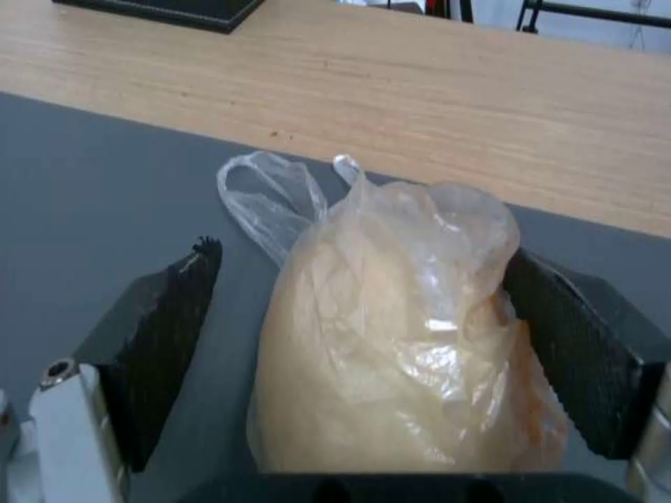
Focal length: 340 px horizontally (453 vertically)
### Camera-wise, the point at (172, 67) or the mat @ (91, 203), which is closer? Use a full sentence.
In the comparison between the point at (172, 67) and the mat @ (91, 203), the closer to the camera is the mat @ (91, 203).

### How far back from the lens is the point at (643, 227) (centimetres)? Use a full sentence.
The z-distance from the camera to the point at (643, 227) is 18 cm.

### the point at (530, 77) or the point at (546, 211) nearer to camera
Use a full sentence.
From the camera's viewpoint, the closer of the point at (530, 77) and the point at (546, 211) is the point at (546, 211).

### How far into the scene is the point at (196, 459), counting from the camera (centimetres)? Use a full sentence.
The z-distance from the camera to the point at (196, 459) is 11 cm.

### Estimate depth: the point at (571, 174). In centimetres, please. Use a full sentence.
The depth of the point at (571, 174) is 21 cm.

### Would you say the point at (214, 204) lies more than 40 cm from where the camera is?
No

### Quick check: how far is the mat @ (91, 203) from the point at (172, 67) (centimetres)? Use a full sentence.
Taking depth into account, the mat @ (91, 203) and the point at (172, 67) are 13 cm apart.

